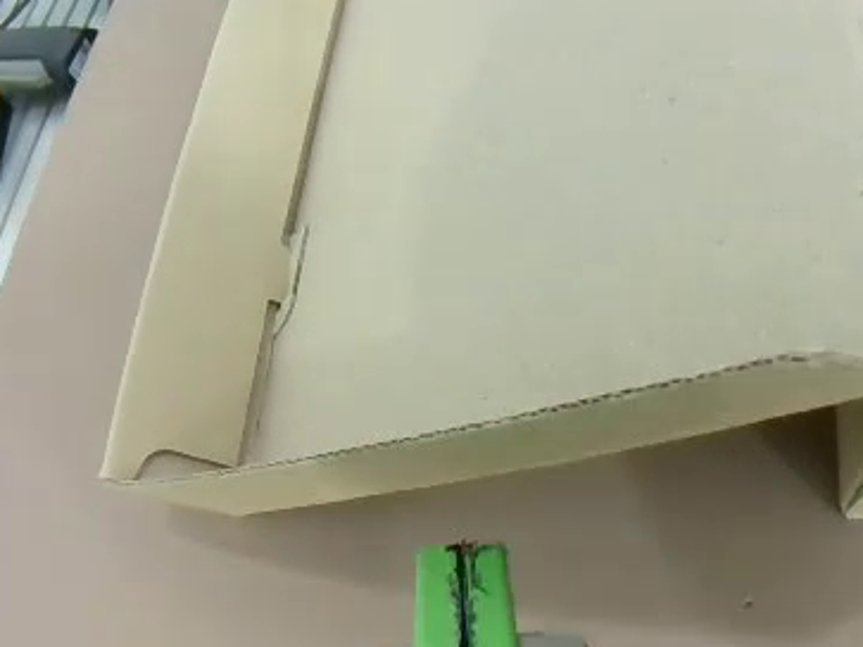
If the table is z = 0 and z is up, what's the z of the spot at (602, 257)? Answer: 88 millimetres.
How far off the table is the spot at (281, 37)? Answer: 22 millimetres.
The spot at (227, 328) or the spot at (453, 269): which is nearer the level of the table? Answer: The spot at (227, 328).
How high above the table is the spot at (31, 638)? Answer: 0 millimetres.
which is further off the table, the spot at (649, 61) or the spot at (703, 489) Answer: The spot at (649, 61).
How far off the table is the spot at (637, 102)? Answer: 94 millimetres.
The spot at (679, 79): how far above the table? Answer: 100 millimetres.
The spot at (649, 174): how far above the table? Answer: 95 millimetres.
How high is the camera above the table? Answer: 232 millimetres.
